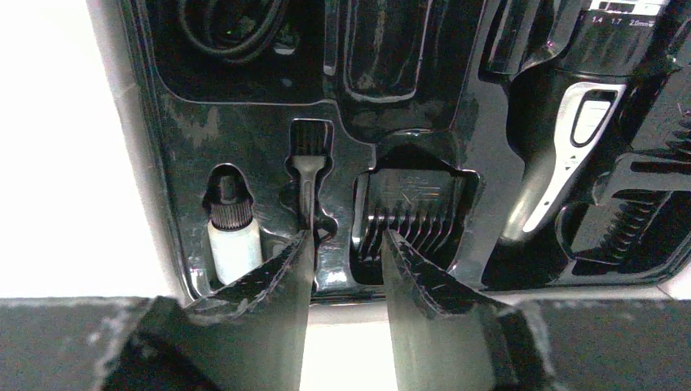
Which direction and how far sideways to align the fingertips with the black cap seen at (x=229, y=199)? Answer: left 1.8 inches
